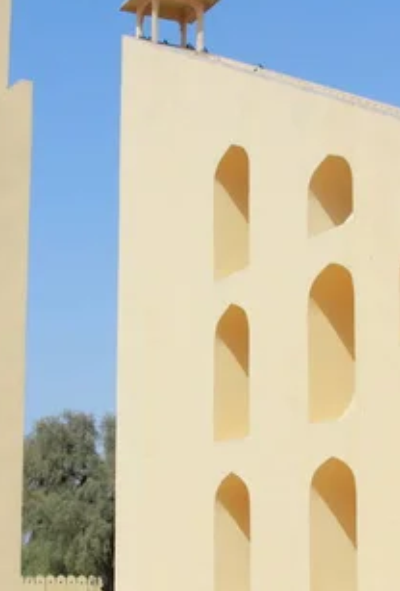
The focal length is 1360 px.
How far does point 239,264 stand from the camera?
54.9 ft

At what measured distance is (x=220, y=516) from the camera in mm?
16005

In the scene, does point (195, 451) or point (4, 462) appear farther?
point (195, 451)

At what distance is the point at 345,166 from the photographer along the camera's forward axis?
1441cm

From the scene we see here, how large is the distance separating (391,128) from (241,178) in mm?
3955

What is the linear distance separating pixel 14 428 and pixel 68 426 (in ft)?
86.2

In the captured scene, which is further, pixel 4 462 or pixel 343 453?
pixel 343 453

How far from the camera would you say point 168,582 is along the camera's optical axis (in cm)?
1688

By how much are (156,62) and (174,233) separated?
99.4 inches

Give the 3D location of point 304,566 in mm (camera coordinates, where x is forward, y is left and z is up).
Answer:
(14017, -1090, -2819)

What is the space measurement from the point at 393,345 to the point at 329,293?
1729 millimetres

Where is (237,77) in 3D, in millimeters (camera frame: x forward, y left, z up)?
(16268, -445, 2568)

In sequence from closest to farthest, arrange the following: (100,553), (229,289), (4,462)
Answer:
(4,462) < (229,289) < (100,553)

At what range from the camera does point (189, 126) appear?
1738cm

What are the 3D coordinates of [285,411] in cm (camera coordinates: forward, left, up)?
(1467, -93, -125)

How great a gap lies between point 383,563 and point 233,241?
5.32m

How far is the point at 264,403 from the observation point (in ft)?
49.4

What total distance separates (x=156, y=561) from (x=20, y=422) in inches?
421

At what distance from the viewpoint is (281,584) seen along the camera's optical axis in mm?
14374

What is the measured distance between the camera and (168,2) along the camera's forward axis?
1972 centimetres

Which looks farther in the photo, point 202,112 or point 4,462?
point 202,112

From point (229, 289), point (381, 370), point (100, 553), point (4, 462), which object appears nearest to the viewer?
point (4, 462)

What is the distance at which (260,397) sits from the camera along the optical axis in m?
15.1
